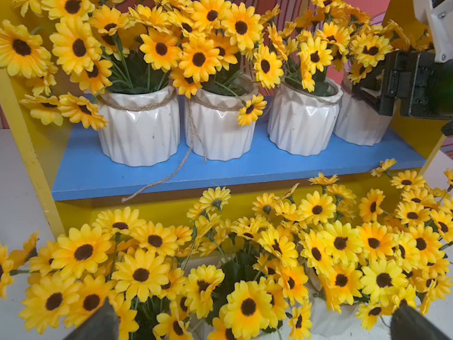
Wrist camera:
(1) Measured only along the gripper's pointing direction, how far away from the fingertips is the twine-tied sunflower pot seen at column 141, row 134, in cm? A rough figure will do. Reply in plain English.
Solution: The twine-tied sunflower pot seen at column 141, row 134 lies ahead of the gripper tips, along the gripper axis, by 21 cm.
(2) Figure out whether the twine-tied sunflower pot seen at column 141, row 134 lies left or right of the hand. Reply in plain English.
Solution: The side of the gripper that the twine-tied sunflower pot seen at column 141, row 134 is on is the left.
